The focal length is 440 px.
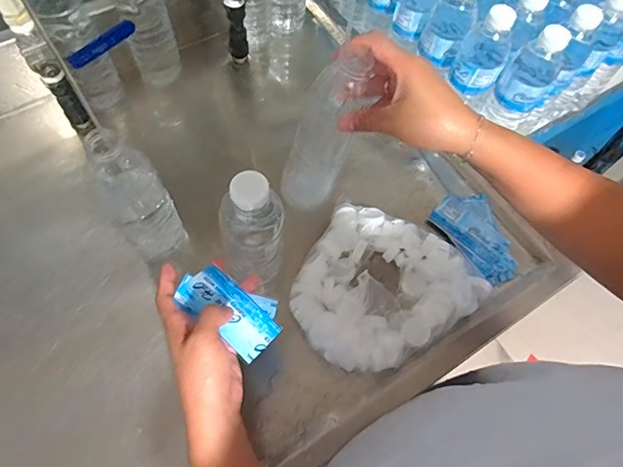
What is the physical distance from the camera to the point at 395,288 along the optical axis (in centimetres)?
54.1

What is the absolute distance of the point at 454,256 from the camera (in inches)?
20.80

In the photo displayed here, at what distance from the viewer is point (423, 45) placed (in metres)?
0.601

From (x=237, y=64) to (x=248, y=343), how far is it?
454 mm

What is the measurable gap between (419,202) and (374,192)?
6.3cm

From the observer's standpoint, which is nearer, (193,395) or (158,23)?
(193,395)

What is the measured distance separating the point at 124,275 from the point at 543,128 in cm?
68.7

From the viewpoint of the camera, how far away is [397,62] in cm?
37.3

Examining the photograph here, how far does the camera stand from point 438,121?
36.6cm

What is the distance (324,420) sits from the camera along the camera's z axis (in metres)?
0.463

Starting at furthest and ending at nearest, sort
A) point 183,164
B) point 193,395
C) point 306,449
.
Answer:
point 183,164 → point 306,449 → point 193,395

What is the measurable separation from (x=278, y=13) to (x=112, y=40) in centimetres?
28.9

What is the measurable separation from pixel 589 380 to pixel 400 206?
34.4 centimetres

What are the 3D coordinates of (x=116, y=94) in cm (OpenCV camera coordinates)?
(-28.0, -19.9, 62.5)

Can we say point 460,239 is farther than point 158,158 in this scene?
No

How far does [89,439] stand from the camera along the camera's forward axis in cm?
48.9

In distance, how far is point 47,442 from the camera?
1.582ft

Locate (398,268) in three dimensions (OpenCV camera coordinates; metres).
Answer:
(0.108, 0.044, 0.544)

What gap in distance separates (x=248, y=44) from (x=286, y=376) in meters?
0.487

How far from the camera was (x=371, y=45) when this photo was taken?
14.94 inches

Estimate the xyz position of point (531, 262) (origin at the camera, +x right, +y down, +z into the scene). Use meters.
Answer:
(0.280, 0.037, 0.561)

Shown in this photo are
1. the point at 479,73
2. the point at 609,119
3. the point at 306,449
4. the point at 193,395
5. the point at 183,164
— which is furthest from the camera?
the point at 609,119

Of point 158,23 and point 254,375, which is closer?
point 254,375
